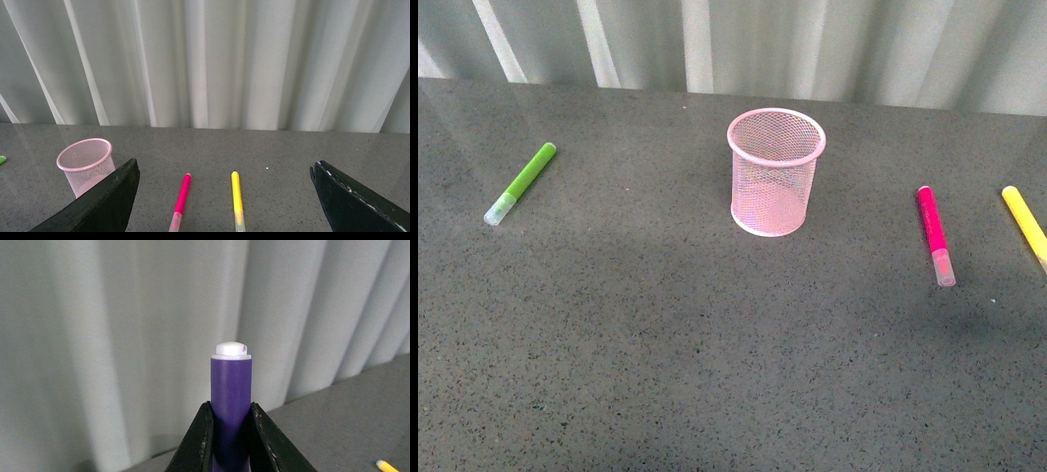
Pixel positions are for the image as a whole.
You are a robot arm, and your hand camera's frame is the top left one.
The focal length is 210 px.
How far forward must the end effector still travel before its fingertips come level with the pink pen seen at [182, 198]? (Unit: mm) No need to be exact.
187 millimetres
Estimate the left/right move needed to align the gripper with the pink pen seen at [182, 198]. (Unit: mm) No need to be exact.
53 millimetres left
